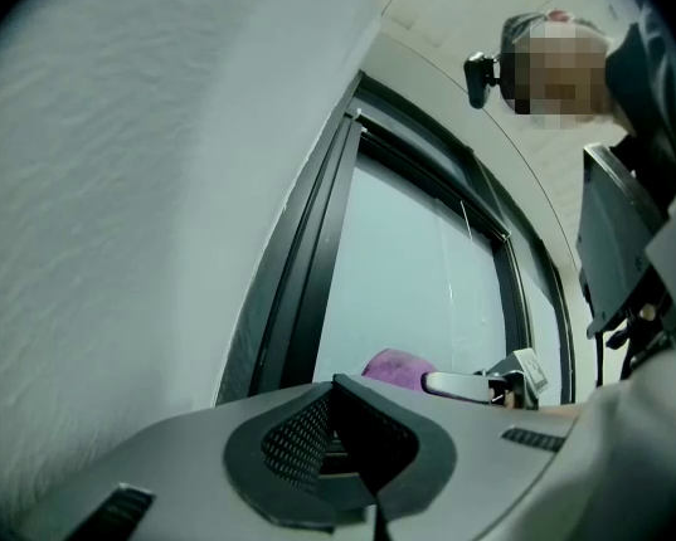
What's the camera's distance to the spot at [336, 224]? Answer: 301 mm
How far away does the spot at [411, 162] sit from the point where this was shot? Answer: 559 mm
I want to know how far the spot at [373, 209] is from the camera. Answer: 486 mm
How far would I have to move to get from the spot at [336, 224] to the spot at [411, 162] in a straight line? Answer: 446 mm
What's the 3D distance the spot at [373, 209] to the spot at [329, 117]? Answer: 266 mm
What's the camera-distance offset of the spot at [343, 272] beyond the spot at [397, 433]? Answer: 314 mm
